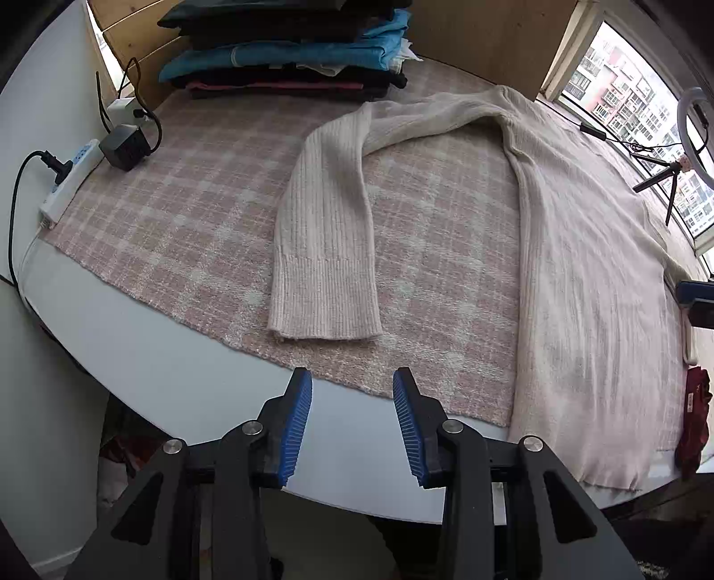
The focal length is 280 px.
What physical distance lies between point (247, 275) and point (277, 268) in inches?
0.82

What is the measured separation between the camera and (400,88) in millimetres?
242

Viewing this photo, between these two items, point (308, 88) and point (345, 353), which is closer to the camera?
point (345, 353)

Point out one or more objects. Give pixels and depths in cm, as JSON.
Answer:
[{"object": "sleeve", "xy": [324, 250], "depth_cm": 18.5}]

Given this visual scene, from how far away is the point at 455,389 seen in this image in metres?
0.162

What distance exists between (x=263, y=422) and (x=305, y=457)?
80 millimetres

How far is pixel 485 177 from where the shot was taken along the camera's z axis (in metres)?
0.230

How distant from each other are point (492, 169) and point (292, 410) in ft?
0.935

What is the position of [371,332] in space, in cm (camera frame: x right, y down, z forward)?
(1.2, 1.9, 16.8)

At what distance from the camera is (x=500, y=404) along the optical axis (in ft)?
0.524

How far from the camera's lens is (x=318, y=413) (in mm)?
151

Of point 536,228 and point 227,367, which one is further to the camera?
point 536,228

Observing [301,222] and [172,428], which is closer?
[172,428]

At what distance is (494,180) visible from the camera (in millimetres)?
230

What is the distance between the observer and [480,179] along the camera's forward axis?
0.227 meters

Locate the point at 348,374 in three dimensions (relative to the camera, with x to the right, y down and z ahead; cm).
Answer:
(-0.2, 4.3, 16.0)

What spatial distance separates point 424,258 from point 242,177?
0.163 m

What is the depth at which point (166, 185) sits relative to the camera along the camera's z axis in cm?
19.5
